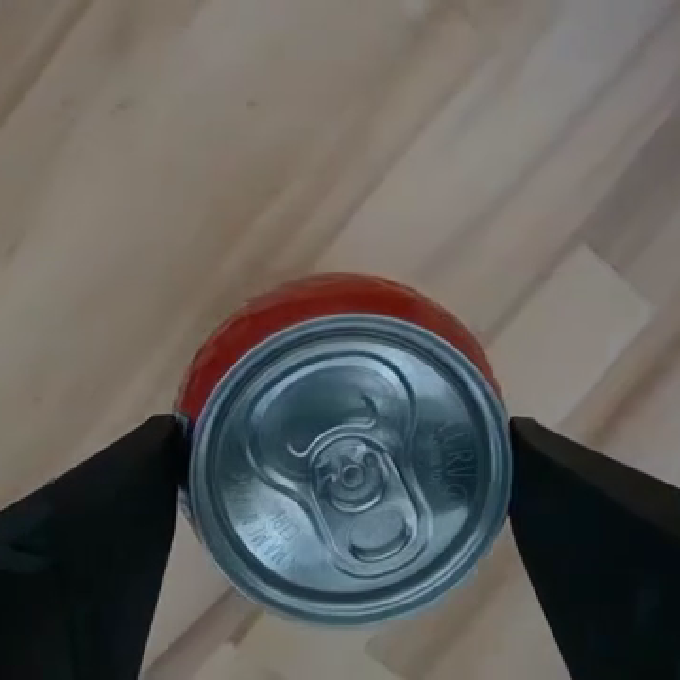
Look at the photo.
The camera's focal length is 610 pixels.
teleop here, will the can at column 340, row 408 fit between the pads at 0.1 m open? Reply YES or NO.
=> YES
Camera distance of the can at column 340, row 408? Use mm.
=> 99
